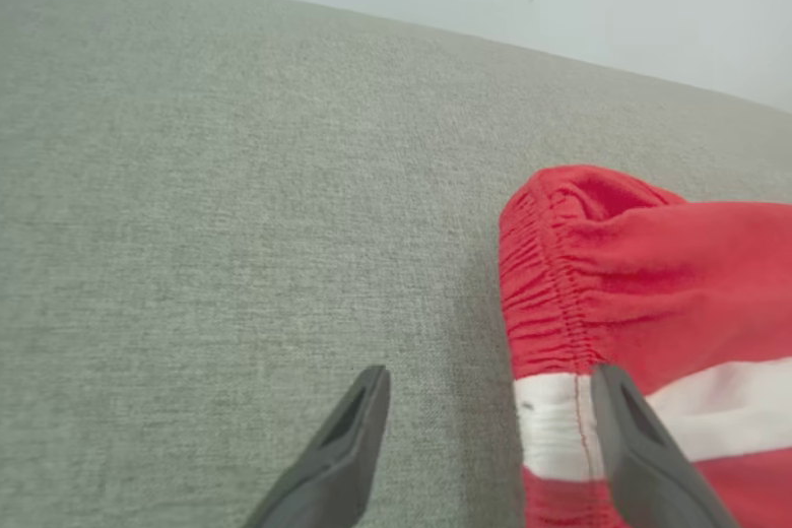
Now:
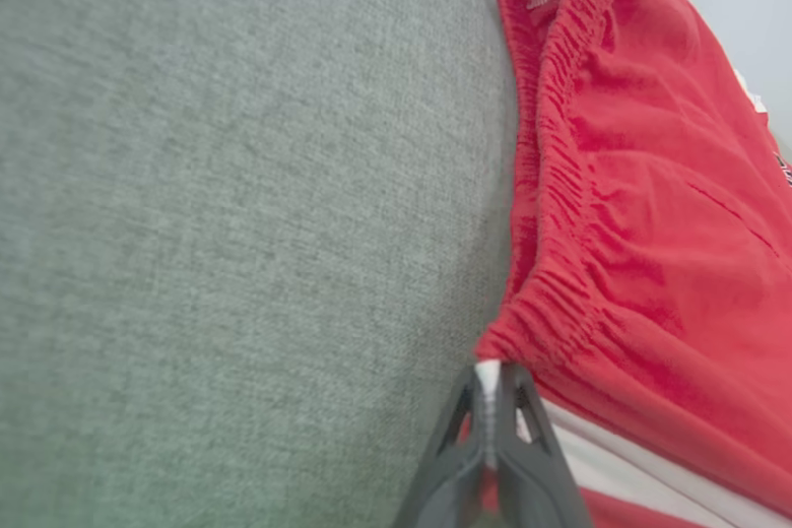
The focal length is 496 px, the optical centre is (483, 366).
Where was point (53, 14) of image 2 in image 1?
[173, 468]
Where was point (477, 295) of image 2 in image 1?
out of view
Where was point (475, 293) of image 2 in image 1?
out of view
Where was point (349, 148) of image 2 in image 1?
[422, 451]
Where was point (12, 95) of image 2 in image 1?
out of view
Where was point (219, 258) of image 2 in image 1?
out of view
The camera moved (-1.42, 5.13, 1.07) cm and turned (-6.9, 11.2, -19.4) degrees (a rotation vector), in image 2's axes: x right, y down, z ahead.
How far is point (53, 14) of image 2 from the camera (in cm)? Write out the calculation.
Match in image 1: (173, 468)
Lens distortion: too large to triangulate
Estimated depth: about 9.2 cm
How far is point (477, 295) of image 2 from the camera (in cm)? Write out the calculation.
Match in image 1: out of view, so can't triangulate
Estimated depth: about 13.6 cm
